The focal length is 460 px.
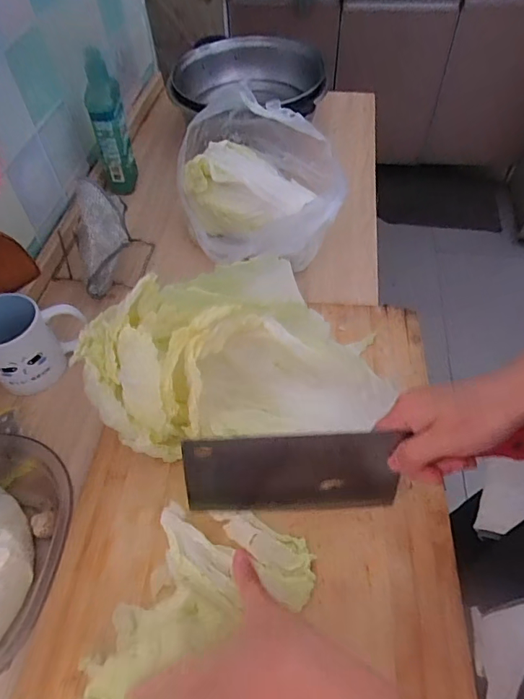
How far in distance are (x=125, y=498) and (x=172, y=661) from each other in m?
0.16

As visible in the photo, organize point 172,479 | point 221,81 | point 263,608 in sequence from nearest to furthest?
point 263,608 < point 172,479 < point 221,81

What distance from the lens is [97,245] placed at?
59.2 centimetres

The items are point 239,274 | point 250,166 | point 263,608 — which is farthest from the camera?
point 250,166

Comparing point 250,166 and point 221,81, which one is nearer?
point 250,166

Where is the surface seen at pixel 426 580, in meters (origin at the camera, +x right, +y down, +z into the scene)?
(0.147, 0.207, 0.411)

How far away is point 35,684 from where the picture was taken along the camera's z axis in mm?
366

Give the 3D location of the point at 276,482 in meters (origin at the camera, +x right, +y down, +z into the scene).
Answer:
(0.011, 0.103, 0.355)

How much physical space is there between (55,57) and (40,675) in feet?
2.36

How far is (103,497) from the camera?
45.5cm

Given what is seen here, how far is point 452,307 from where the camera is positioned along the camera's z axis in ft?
5.93

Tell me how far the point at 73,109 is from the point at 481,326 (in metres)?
1.64

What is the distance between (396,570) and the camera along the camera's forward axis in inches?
16.32

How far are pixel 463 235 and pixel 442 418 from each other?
168.4cm

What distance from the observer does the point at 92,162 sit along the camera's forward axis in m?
0.78

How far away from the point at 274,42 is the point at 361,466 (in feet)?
2.82

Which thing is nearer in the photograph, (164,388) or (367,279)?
(164,388)

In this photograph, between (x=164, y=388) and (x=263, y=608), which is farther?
(x=164, y=388)

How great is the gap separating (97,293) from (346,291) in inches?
14.82

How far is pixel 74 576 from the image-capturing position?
416 mm

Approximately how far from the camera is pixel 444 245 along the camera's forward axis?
1765 mm

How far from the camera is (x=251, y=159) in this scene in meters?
0.68

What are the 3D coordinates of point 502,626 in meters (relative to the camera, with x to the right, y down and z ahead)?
(0.171, 0.196, 0.325)
